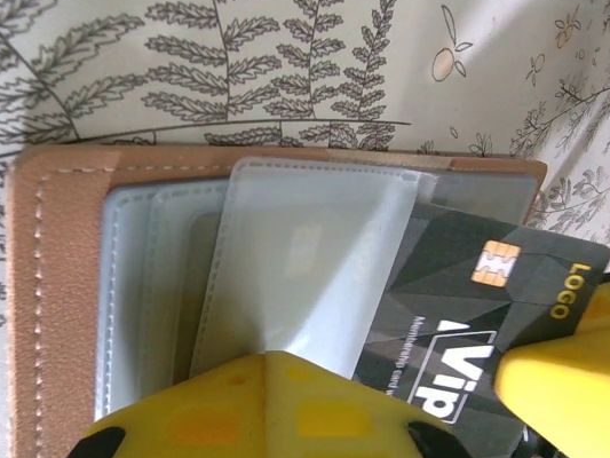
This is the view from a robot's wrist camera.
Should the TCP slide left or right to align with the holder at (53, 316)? left
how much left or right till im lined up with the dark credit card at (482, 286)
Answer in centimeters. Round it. 6 cm right
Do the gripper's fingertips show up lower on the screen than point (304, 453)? no
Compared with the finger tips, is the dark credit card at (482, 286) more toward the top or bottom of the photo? top
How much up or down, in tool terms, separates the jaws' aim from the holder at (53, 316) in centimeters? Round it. 3 cm up
